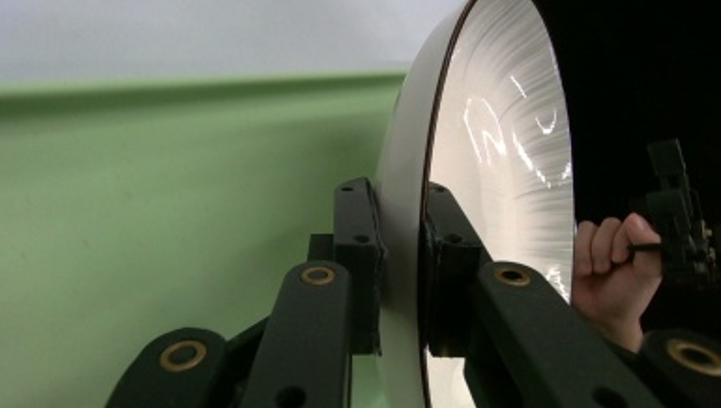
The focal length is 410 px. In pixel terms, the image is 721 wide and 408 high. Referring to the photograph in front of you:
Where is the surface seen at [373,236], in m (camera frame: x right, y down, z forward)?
(0.003, 0.007, 0.084)

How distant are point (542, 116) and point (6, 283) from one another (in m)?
0.204

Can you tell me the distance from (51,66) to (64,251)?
4.9 cm

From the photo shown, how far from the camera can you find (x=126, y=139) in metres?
0.113

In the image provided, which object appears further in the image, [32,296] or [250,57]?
[250,57]

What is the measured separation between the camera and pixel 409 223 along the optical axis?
8.7 cm

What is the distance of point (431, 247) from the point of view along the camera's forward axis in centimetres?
8.1

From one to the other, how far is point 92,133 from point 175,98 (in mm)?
25

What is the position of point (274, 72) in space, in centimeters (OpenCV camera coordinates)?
(-3.4, -5.3, 16.2)

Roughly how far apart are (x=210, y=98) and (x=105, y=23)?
0.035 meters

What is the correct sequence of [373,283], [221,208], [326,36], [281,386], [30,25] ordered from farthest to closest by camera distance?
[326,36]
[221,208]
[30,25]
[373,283]
[281,386]

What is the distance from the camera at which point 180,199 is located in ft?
0.406

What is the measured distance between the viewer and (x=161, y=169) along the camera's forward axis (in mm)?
120

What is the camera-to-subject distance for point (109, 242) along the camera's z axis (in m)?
0.107

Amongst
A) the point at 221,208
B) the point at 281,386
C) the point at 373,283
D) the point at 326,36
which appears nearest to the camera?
the point at 281,386

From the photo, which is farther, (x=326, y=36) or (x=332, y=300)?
(x=326, y=36)

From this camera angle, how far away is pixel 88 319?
10.2 cm

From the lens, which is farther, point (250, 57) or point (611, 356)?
point (250, 57)

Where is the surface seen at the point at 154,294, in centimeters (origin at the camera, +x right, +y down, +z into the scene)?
(-5.9, 2.6, 11.5)

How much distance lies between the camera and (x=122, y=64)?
0.118 m

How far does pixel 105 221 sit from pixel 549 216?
0.186m

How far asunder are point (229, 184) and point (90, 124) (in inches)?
1.76

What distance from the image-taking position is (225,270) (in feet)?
0.436
